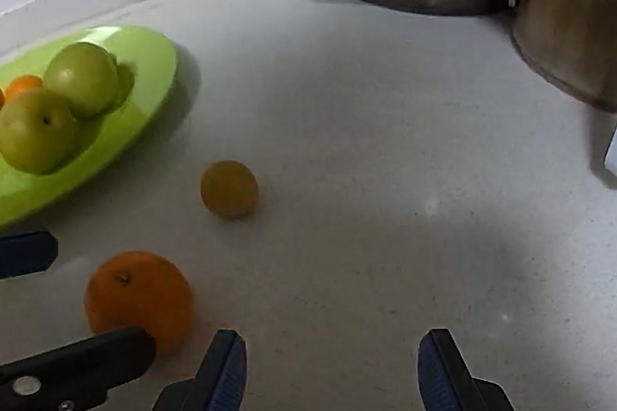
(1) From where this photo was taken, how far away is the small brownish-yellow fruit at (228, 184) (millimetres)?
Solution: 209 millimetres.
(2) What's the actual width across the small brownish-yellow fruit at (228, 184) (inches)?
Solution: 1.0 inches.
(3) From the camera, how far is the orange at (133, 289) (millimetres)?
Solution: 158 millimetres.
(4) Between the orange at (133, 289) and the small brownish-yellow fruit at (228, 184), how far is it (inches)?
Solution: 2.7 inches.
